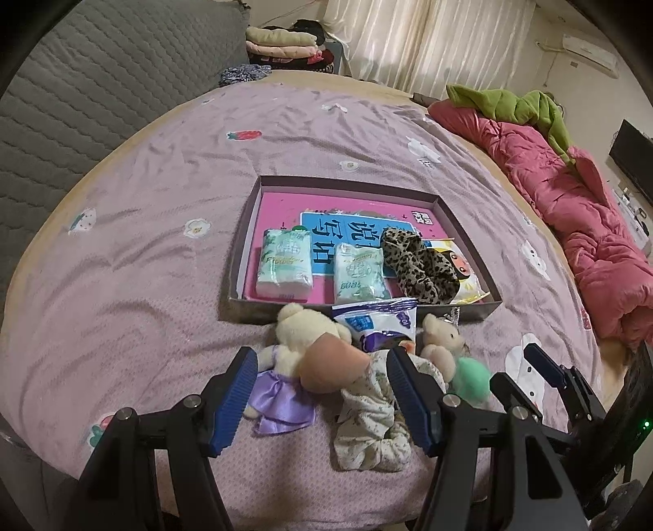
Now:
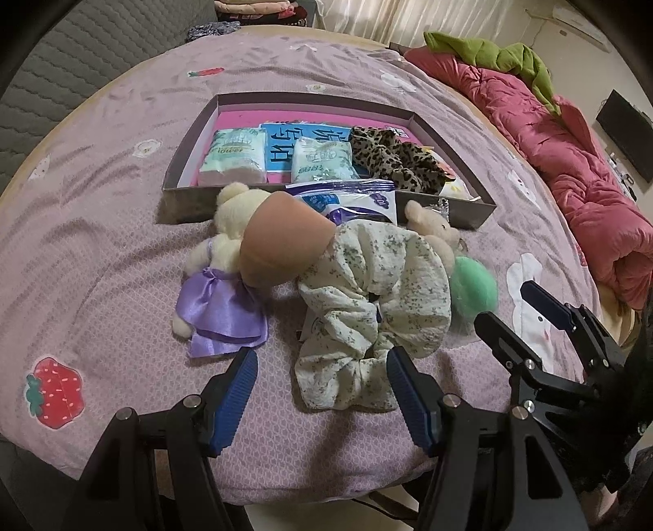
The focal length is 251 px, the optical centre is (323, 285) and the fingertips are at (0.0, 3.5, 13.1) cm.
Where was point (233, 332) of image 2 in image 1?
[292, 419]
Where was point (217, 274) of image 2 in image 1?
[281, 378]
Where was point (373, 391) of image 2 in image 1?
[387, 460]
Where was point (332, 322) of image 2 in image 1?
[364, 419]
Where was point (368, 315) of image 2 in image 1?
[388, 415]
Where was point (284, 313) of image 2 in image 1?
[327, 402]
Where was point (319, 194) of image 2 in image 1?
[358, 316]
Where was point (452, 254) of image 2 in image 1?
[454, 364]
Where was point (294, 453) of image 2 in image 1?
[328, 498]
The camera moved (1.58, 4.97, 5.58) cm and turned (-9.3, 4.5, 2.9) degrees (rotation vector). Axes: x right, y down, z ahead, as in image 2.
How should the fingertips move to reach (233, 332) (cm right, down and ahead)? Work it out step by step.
Same point in image 1: (292, 419)
Lens distortion: large, but it mostly cancels out here
With the camera's turn undone = (292, 419) rotated by (9.3, -4.5, -2.9) degrees = (280, 373)
Parallax in x = 280 - 233 = 47 px
Pixels from centre = 280 - 323 = -43 px
Depth = (focal length * move right - pixels from centre * move ahead) / parallax = (251 * 1.58 - (-43) * 5.58) / 47 = (396.58 - (-239.94)) / 47 = 636.52 / 47 = 13.5 cm
Right of the camera ~ -5.2 cm
Down from the camera ~ 2.7 cm
From the fingertips = (right, down, depth) - fingertips = (-5.2, 2.7, 13.5) - (0.0, 3.5, 13.1) = (-5.2, -0.8, 0.4) cm
Between the fingers? no
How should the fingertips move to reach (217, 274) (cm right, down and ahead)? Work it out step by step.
Same point in image 1: (281, 378)
Lens distortion: too large to triangulate
Estimated depth ~ 13.2 cm
Right of the camera ~ -6.0 cm
Down from the camera ~ -0.6 cm
From the fingertips = (right, down, depth) - fingertips = (-6.0, -0.6, 13.2) - (0.0, 3.5, 13.1) = (-6.0, -4.1, 0.1) cm
Between the fingers? no
